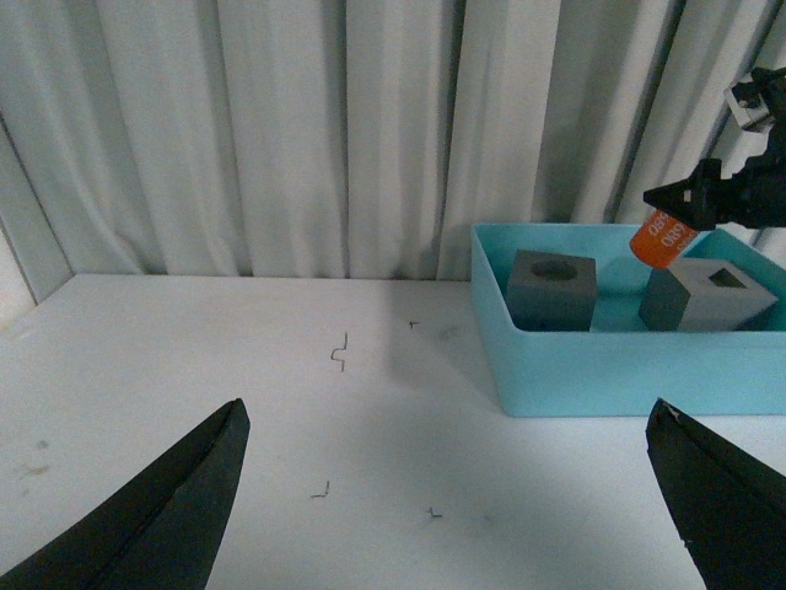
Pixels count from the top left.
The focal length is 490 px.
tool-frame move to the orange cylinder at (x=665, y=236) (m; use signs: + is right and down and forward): 0.223, 0.089, 0.308
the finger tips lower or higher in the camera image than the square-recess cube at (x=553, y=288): lower
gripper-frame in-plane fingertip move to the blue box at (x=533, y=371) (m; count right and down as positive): 0.113, 0.194
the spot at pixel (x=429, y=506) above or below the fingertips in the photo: below
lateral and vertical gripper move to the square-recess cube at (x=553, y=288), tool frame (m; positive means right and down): 0.155, 0.167
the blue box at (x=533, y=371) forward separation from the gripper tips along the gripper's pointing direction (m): 0.258
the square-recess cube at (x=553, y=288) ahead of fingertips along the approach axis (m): 0.361
